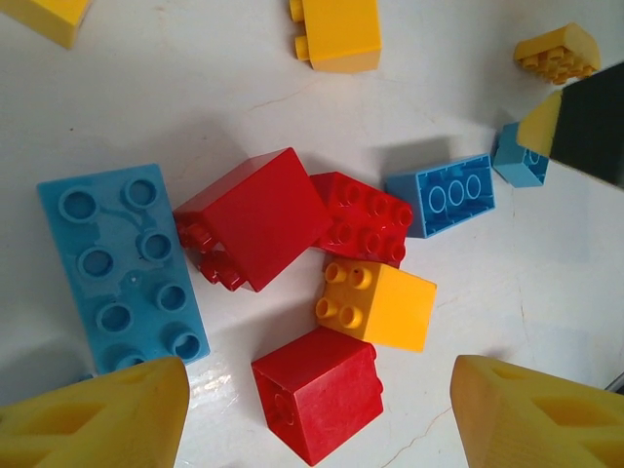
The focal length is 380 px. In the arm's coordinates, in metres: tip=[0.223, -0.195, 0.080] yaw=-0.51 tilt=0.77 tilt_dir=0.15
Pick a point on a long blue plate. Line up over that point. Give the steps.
Long blue plate: pixel (123, 262)
Spot straight below the gripper: (214, 325)
Error right in the image ~ -0.035 m
Error up in the image ~ 0.027 m
Image right, in the arm's axes = (cos(yaw), sin(yaw)) = (cos(-0.51), sin(-0.51)) = (0.873, -0.488)
Image up, in the arm's axes = (-sin(yaw), cos(yaw)) = (0.488, 0.873)
Move = error right * image right + error up * image up = -0.035 * (0.873, -0.488) + 0.027 * (0.488, 0.873) = (-0.017, 0.041) m
Target = tip + move = (0.223, -0.195) + (-0.017, 0.041) = (0.206, -0.154) m
Length of the move = sqrt((-0.017)**2 + 0.041**2) = 0.044 m
Lined up before moving (within 0.02 m)? 0.044 >= 0.02, so no
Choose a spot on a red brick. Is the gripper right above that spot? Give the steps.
Red brick: pixel (317, 394)
Spot straight below the gripper: (214, 325)
Error right in the image ~ 0.025 m
Error up in the image ~ -0.023 m
Image right, in the arm's axes = (cos(yaw), sin(yaw)) = (cos(-0.51), sin(-0.51)) = (0.873, -0.488)
Image up, in the arm's axes = (-sin(yaw), cos(yaw)) = (0.488, 0.873)
Move = error right * image right + error up * image up = 0.025 * (0.873, -0.488) + (-0.023) * (0.488, 0.873) = (0.011, -0.032) m
Target = tip + move = (0.223, -0.195) + (0.011, -0.032) = (0.234, -0.227) m
Length of the move = sqrt(0.011**2 + (-0.032)**2) = 0.034 m
Lined up (within 0.02 m)? 0.034 >= 0.02, so no
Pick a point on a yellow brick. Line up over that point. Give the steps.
Yellow brick: pixel (376, 306)
Spot straight below the gripper: (214, 325)
Error right in the image ~ 0.054 m
Error up in the image ~ 0.005 m
Image right, in the arm's axes = (cos(yaw), sin(yaw)) = (cos(-0.51), sin(-0.51)) = (0.873, -0.488)
Image up, in the arm's axes = (-sin(yaw), cos(yaw)) = (0.488, 0.873)
Move = error right * image right + error up * image up = 0.054 * (0.873, -0.488) + 0.005 * (0.488, 0.873) = (0.050, -0.022) m
Target = tip + move = (0.223, -0.195) + (0.050, -0.022) = (0.273, -0.217) m
Length of the move = sqrt(0.050**2 + (-0.022)**2) = 0.055 m
Lined up before moving (within 0.02 m)? 0.055 >= 0.02, so no
